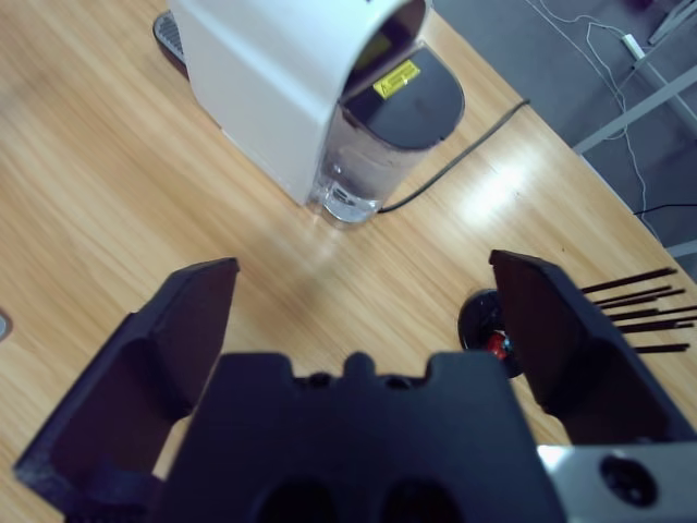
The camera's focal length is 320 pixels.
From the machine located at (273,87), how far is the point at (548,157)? From the machine located at (273,87) to the point at (548,157) it is 46.0 cm.
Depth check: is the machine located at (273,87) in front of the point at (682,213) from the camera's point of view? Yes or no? Yes.
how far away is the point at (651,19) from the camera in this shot Seen from the camera, the point at (651,19) lies at a depth of 240.3 cm.
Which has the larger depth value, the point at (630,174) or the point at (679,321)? Of the pair the point at (630,174) and the point at (679,321), the one farther out is the point at (630,174).
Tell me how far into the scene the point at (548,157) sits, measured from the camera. The distance between the lens and the point at (548,157) is 51.7 cm.
